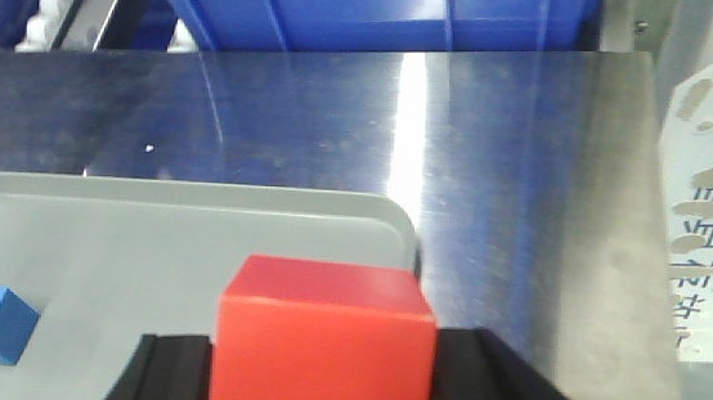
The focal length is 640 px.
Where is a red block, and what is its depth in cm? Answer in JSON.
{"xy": [323, 351], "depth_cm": 9.7}
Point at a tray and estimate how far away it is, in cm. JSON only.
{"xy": [121, 259], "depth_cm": 41.6}
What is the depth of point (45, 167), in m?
0.500
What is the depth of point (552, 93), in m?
0.429
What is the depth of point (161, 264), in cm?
40.6
